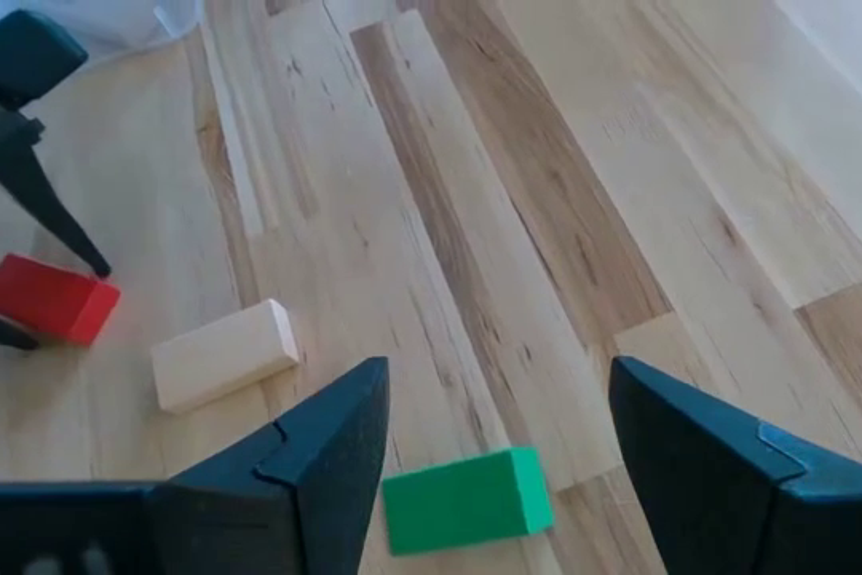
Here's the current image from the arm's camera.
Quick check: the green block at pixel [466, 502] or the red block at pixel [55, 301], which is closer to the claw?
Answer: The green block is nearer.
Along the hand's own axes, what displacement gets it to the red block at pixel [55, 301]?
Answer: The TCP reaches the red block at pixel [55, 301] after a tool-frame translation of 20.8 cm left, 3.8 cm down and 13.6 cm forward.
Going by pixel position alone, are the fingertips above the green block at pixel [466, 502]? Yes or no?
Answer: Yes.
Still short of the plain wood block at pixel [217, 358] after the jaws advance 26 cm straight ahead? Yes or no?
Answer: no
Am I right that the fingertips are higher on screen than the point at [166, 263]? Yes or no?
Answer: No.
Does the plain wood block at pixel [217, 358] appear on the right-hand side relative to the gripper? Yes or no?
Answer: no
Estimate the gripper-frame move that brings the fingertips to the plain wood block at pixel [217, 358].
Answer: You'd move 11.8 cm left, 5.5 cm down and 10.9 cm forward.
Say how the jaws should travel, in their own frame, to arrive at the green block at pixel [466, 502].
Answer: Using the gripper's own axes, the move from the fingertips to the green block at pixel [466, 502] is 0.7 cm left, 8.7 cm down and 5.7 cm forward.
